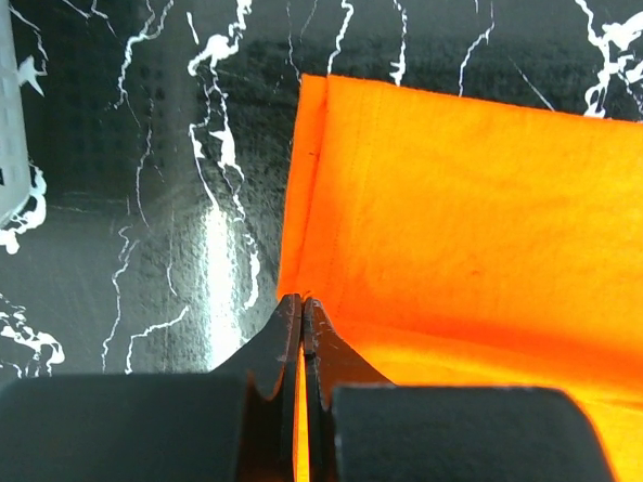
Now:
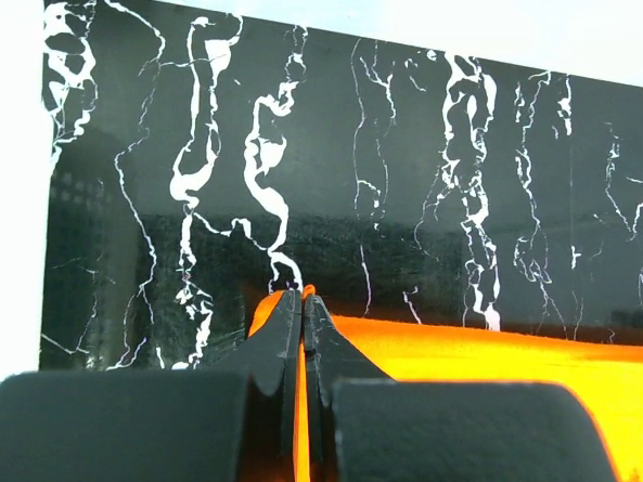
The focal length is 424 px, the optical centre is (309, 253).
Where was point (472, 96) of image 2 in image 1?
out of view
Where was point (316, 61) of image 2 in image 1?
out of view
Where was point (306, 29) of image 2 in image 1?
out of view
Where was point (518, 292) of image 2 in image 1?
out of view
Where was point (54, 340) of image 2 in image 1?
out of view
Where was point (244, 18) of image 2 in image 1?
out of view
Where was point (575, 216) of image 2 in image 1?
out of view
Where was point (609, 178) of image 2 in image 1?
out of view
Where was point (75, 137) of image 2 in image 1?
out of view
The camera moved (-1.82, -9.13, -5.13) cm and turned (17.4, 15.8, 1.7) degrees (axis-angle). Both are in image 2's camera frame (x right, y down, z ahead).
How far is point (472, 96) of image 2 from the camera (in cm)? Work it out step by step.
Same point in image 1: out of view, so can't triangulate
Depth by eye ≈ 27.8 cm
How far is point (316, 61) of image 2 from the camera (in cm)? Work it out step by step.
Same point in image 1: out of view, so can't triangulate
Depth by eye ≈ 25.0 cm
